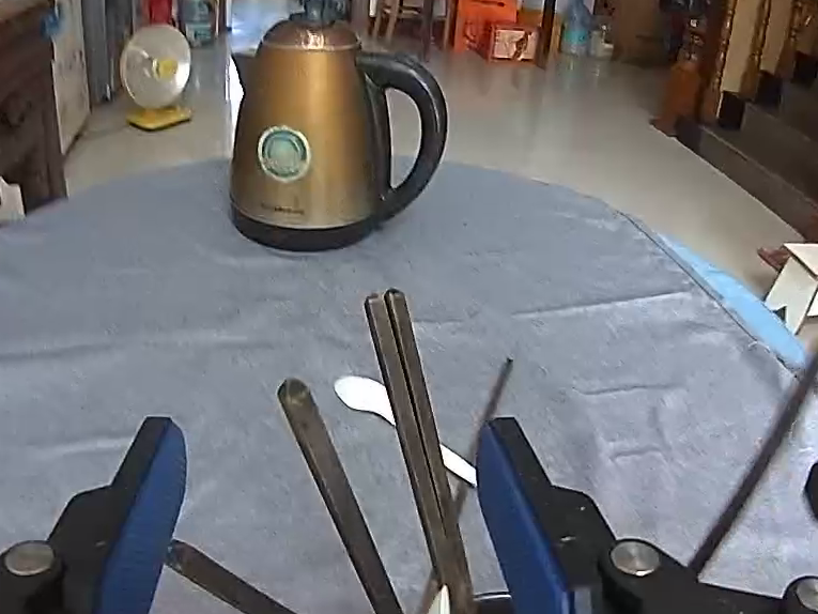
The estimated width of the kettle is 20.4 centimeters.
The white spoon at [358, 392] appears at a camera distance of 47.1 centimeters.
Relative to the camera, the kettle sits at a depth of 60.7 centimeters.
